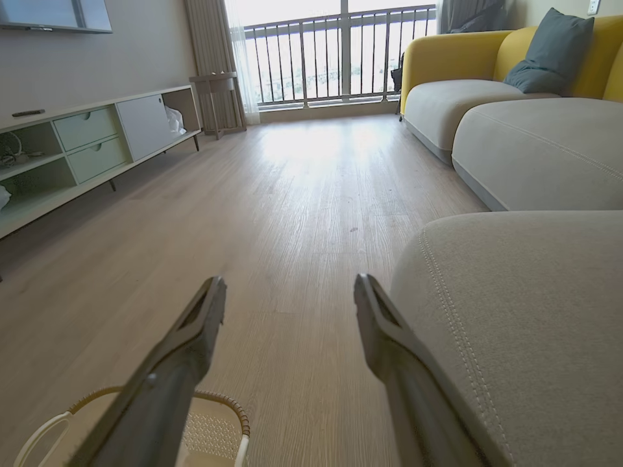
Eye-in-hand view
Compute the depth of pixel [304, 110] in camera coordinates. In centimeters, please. About 358.1cm from the camera.
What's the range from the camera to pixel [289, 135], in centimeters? Looks like 290.2cm.
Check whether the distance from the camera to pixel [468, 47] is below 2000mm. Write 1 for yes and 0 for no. 0
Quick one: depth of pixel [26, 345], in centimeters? It's about 79.6cm away.
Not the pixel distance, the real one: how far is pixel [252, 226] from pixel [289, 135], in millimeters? Somewhere around 1794mm.
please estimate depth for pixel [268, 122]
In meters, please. The depth is 3.643m.
